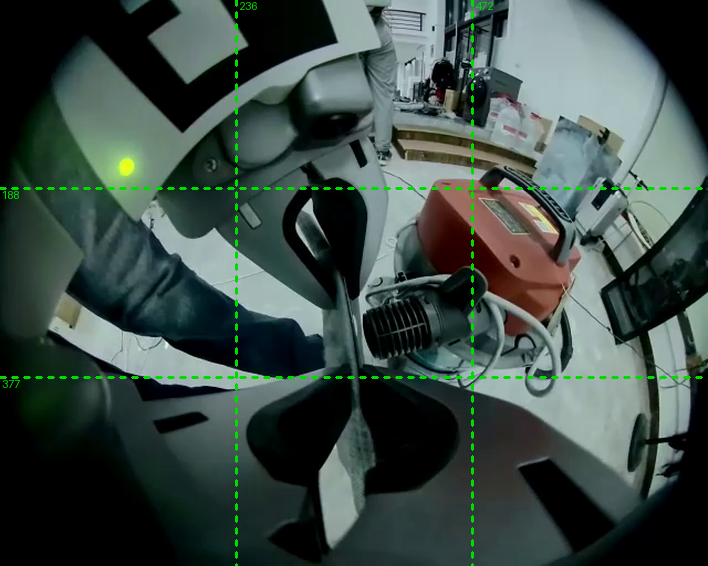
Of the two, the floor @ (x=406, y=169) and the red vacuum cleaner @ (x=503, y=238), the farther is the floor.
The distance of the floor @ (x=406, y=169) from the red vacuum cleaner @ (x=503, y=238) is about 1325 millimeters.
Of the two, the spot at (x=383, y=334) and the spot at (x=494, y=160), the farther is the spot at (x=494, y=160).
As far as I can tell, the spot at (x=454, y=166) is 1160 millimeters from the camera.
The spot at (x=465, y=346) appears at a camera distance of 172 millimeters.
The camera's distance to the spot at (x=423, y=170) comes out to 1097 millimeters.
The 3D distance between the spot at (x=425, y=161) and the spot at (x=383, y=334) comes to 1632 millimeters.
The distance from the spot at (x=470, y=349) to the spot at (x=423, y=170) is 1387 millimeters.
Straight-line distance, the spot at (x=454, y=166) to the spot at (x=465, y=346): 1653 millimeters.
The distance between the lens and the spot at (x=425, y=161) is 1195 millimeters.
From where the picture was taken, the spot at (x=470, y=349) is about 170 millimeters away.
